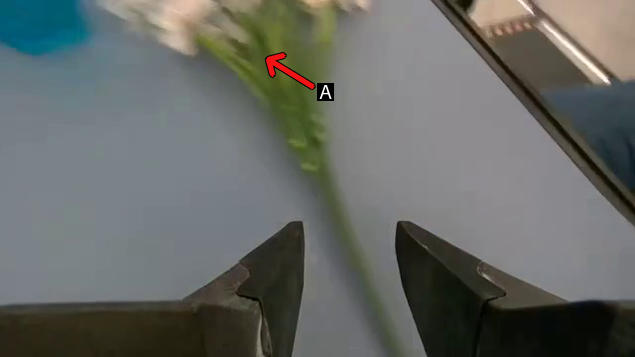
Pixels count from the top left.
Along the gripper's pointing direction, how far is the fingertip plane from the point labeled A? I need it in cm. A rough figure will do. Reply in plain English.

I'd say 12 centimetres.

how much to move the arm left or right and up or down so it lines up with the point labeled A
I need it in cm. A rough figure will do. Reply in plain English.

Translate 4 centimetres to the left and 6 centimetres up.

